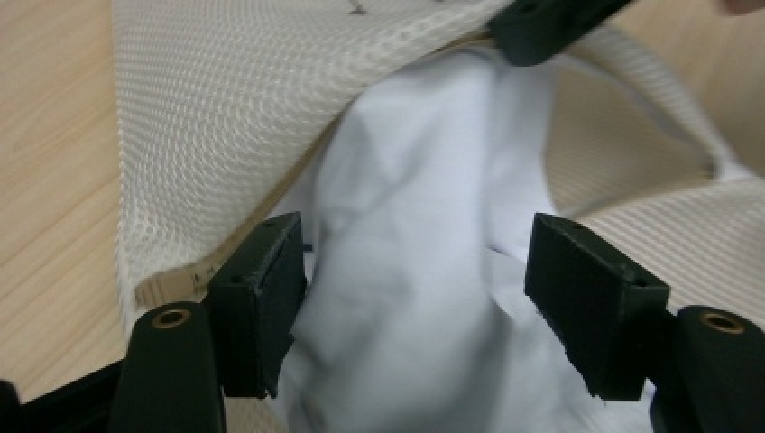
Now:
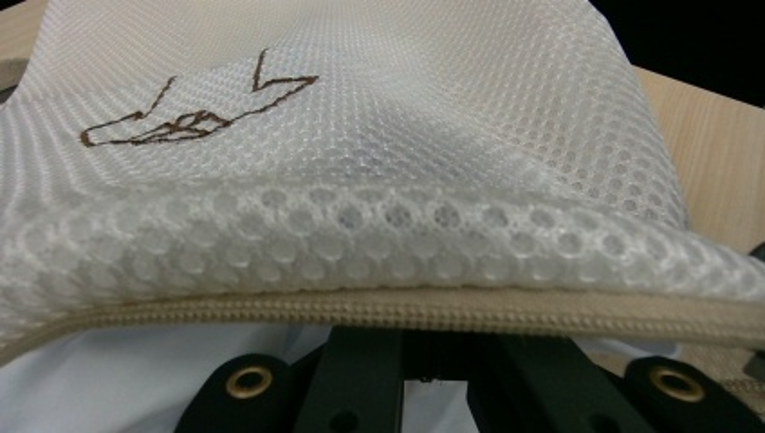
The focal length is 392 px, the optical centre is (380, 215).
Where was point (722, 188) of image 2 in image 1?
[741, 52]
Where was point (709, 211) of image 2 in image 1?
[728, 69]
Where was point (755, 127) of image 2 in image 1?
out of view
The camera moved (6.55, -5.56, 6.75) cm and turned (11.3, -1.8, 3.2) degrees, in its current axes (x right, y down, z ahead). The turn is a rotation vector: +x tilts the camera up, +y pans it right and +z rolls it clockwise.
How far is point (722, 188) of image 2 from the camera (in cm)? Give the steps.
Same point in image 1: (741, 52)
Lens distortion: small
With the camera's turn undone = (741, 52) rotated by (-11.3, 1.8, -3.2) degrees = (733, 115)
Disparity in y = 115 - 188 = -73 px
Pixels from centre = 115 - 215 = -100 px
Depth = (focal length * move down - pixels from centre * move ahead) / disparity = (392 * (-5.56) - (-100) * 6.75) / (-73) = (-2179.52 - (-675)) / (-73) = -1504.52 / (-73) = 20.6 cm
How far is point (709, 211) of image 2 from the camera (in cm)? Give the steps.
Same point in image 1: (728, 69)
Lens distortion: small
With the camera's turn undone = (728, 69) rotated by (-11.3, 1.8, -3.2) degrees = (724, 131)
Disparity in y = 131 - 211 = -80 px
Pixels from centre = 131 - 215 = -84 px
Depth = (focal length * move down - pixels from centre * move ahead) / disparity = (392 * (-5.56) - (-84) * 6.75) / (-80) = (-2179.52 - (-567)) / (-80) = -1612.52 / (-80) = 20.2 cm
